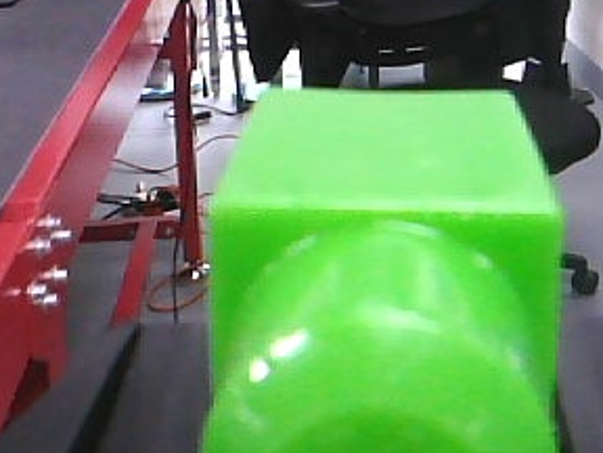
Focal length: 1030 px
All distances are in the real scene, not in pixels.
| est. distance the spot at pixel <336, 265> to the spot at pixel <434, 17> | 2169 mm. |
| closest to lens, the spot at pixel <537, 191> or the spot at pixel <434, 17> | The spot at pixel <537, 191>. |
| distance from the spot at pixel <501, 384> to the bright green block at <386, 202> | 19 mm. |
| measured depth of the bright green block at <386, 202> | 92 mm. |
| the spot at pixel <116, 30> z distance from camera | 1475 mm. |
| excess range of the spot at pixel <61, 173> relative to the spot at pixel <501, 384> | 928 mm. |
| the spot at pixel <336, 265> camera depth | 87 mm. |
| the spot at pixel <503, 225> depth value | 91 mm. |
